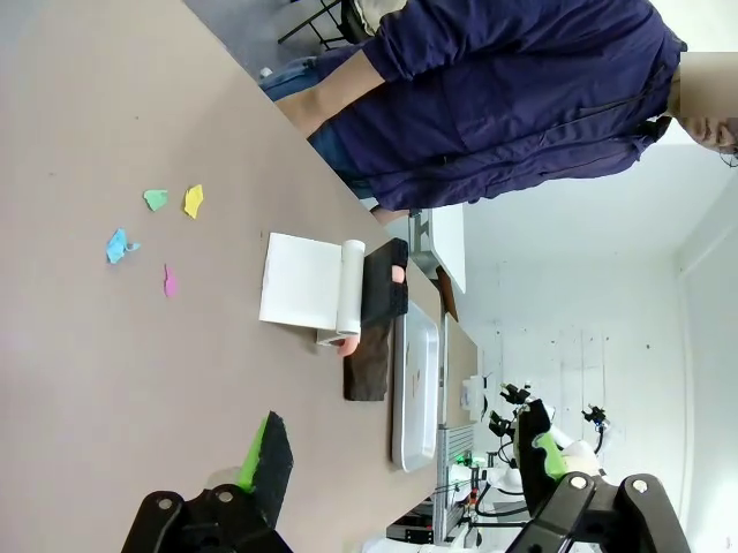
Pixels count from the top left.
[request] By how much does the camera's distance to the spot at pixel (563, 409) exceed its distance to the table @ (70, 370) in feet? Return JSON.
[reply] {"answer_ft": 10.8}
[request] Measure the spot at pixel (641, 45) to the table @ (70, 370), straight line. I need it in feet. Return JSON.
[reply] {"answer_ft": 2.8}
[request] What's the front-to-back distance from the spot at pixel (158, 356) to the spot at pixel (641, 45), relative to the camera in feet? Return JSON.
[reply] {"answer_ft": 0.7}
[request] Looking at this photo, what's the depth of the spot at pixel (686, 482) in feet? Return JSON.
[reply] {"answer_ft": 9.0}
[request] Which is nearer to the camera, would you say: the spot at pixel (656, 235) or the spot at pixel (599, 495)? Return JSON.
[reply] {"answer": "spot at pixel (599, 495)"}
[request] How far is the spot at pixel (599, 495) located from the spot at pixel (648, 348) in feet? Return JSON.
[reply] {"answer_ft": 13.8}
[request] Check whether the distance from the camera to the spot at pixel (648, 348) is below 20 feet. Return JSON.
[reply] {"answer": true}
